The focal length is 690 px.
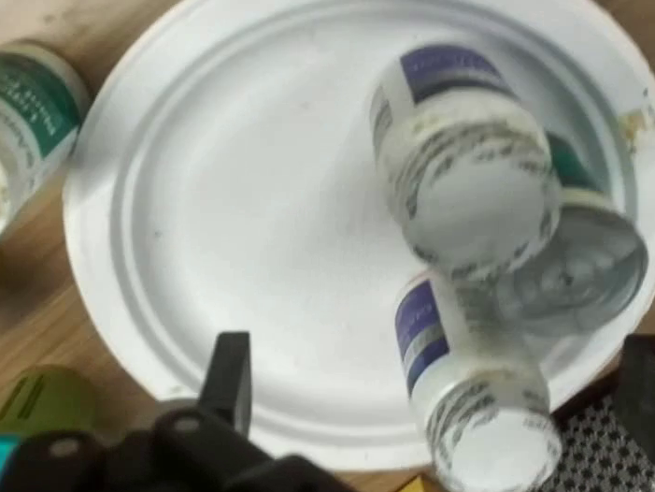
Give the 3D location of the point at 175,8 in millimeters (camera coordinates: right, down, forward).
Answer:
(-46, -72, 208)

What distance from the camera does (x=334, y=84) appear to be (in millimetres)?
237

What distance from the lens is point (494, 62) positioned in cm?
22.0

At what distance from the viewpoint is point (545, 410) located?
211 mm

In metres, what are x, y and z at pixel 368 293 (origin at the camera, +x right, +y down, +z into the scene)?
(0.017, 0.019, 0.280)

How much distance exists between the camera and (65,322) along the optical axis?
0.943ft

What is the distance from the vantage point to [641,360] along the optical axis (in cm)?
14.9

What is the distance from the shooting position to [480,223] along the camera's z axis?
0.561 feet

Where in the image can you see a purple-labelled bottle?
(477, 379)

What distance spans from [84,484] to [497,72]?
0.17 meters

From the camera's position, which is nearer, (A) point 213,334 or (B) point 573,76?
(B) point 573,76

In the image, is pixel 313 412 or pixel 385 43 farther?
pixel 313 412

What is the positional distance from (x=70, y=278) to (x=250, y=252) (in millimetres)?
76

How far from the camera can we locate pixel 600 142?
23.2 centimetres

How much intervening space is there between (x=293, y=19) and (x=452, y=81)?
0.06 m

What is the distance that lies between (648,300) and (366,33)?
5.86 inches

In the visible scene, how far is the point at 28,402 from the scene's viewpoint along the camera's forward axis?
275mm

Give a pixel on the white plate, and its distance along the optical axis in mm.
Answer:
(266, 155), 250 mm

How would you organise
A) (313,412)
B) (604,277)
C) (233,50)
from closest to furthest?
(604,277) < (233,50) < (313,412)

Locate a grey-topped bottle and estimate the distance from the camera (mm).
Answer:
[575,272], 200 mm
